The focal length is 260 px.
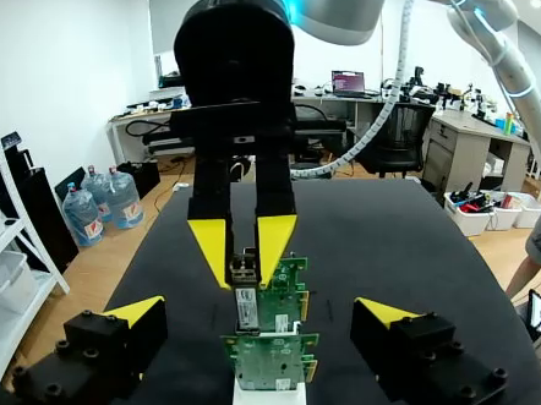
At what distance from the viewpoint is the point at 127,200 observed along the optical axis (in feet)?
5.763

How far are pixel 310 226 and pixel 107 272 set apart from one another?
148.8 centimetres

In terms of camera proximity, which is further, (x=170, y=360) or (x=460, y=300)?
(x=460, y=300)

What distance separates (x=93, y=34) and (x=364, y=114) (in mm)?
2951

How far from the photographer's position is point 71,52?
5.000 feet

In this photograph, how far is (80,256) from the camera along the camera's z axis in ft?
4.926

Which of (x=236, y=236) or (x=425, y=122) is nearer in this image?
(x=236, y=236)

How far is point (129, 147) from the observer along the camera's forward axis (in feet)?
8.952

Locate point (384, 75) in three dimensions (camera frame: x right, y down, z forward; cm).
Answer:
(136.9, -150.5, 257.2)

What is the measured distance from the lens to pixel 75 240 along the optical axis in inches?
62.42

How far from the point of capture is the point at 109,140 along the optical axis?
2.369 metres

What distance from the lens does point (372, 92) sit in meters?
2.447

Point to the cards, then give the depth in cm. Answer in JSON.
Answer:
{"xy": [271, 352], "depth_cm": 16.4}

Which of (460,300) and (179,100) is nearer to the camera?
(460,300)

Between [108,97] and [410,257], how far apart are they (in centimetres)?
297.7

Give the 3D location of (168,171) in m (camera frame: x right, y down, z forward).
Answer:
(-1.170, -0.356, 2.785)

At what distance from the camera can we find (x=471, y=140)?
1.427 meters

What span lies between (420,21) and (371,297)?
3321 millimetres
